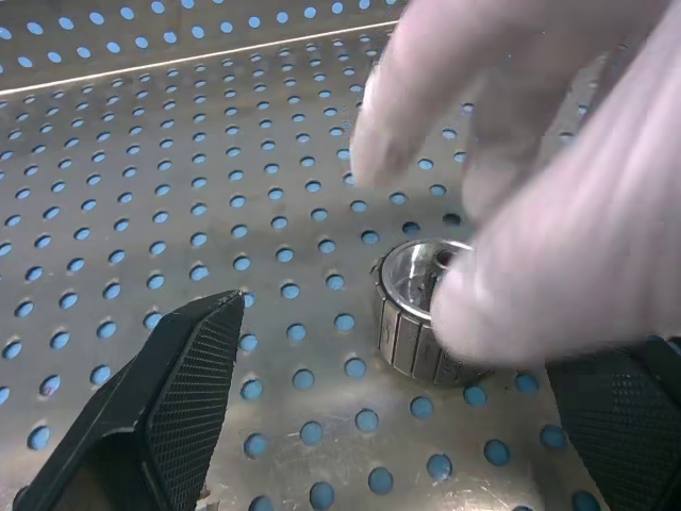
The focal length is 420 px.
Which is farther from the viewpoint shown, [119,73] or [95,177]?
[119,73]

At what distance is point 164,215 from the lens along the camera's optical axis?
0.605 ft

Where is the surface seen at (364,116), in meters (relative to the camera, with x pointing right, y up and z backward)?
(0.008, 0.034, -0.105)

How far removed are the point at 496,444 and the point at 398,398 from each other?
29mm

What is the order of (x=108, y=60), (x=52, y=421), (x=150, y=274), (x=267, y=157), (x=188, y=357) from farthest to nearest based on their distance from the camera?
1. (x=108, y=60)
2. (x=267, y=157)
3. (x=150, y=274)
4. (x=52, y=421)
5. (x=188, y=357)

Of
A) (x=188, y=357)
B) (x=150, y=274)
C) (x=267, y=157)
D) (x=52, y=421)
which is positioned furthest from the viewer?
(x=267, y=157)

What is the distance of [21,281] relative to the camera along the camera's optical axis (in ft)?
0.542

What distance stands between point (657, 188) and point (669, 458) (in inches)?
1.55

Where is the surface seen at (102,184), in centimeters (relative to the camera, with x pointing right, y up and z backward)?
(-10.8, 3.3, -19.8)

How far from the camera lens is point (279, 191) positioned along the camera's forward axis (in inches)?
7.39

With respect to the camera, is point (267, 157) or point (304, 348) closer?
point (304, 348)

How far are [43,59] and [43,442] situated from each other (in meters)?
0.228

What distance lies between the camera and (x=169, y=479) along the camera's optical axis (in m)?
0.063

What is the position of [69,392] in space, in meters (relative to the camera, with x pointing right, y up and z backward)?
(-0.085, -0.045, -0.135)

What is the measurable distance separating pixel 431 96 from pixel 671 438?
0.073 m

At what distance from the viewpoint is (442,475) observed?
111mm

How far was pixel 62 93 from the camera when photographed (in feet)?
0.823

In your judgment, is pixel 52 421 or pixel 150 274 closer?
pixel 52 421

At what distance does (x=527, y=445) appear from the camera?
0.371 ft

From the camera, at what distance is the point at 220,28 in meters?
0.255

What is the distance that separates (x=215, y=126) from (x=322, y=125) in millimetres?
56

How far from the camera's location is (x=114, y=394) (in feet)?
0.202
